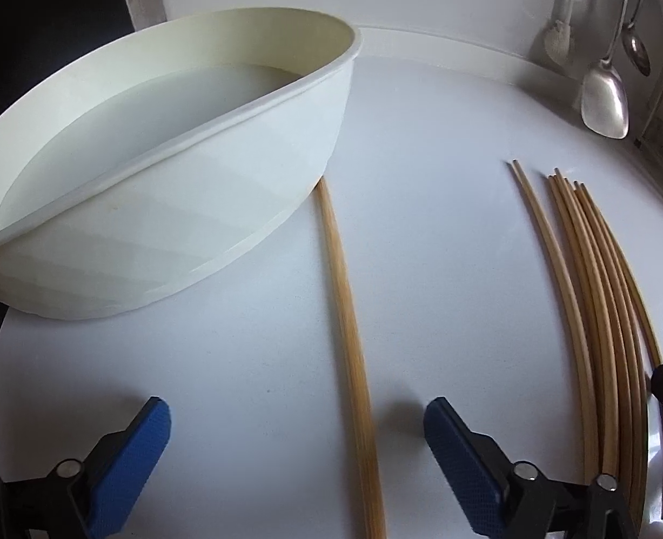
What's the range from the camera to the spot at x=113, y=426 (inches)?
It's 4.0 in away.
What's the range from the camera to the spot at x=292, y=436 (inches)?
It's 4.2 in away.
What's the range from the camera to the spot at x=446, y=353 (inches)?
It's 5.0 in away.
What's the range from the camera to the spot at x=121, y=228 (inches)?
It's 3.2 in away.
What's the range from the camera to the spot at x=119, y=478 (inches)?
It's 2.4 in away.
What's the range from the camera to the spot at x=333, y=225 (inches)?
It's 6.4 in away.
